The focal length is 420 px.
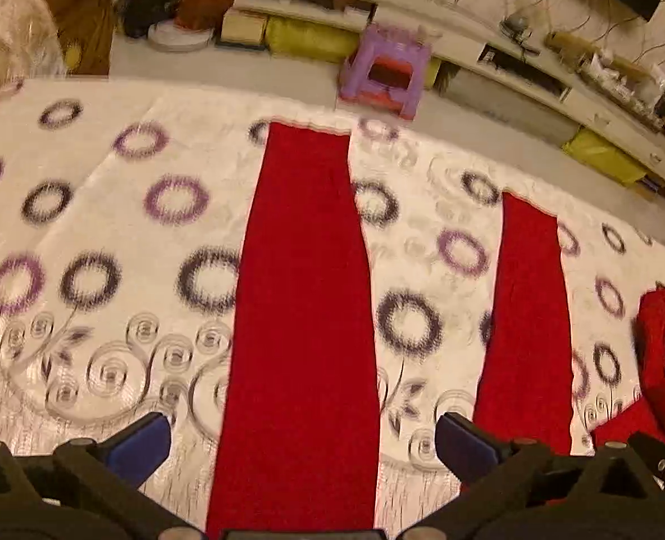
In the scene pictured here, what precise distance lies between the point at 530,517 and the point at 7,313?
0.387m

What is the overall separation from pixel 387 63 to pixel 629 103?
1238mm

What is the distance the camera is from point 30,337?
274 millimetres

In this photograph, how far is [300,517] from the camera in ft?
0.840

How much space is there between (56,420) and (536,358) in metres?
0.451

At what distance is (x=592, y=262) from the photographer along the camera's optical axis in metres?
0.532

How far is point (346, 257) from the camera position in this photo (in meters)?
0.405

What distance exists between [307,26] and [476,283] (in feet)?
4.895

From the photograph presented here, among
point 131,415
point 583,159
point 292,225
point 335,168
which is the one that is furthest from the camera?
point 583,159

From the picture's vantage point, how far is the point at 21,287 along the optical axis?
29.6cm

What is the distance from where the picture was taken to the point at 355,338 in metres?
0.355

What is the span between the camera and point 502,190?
1.824ft

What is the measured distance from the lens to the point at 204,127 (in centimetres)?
47.1

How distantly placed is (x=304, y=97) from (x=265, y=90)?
0.145 meters

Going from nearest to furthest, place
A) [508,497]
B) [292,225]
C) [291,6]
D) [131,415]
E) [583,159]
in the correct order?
[508,497], [131,415], [292,225], [291,6], [583,159]

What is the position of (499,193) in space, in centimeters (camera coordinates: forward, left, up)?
(54.8, -23.6, 11.1)

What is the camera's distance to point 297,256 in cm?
39.0

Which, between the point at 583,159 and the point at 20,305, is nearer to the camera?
the point at 20,305

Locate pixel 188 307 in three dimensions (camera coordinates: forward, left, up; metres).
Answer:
(0.331, 0.120, -0.030)

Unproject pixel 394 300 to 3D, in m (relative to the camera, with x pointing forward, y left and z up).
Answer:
(0.391, -0.058, -0.028)

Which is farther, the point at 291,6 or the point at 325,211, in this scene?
the point at 291,6

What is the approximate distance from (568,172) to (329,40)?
48.60 inches

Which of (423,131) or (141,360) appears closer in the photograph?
(141,360)
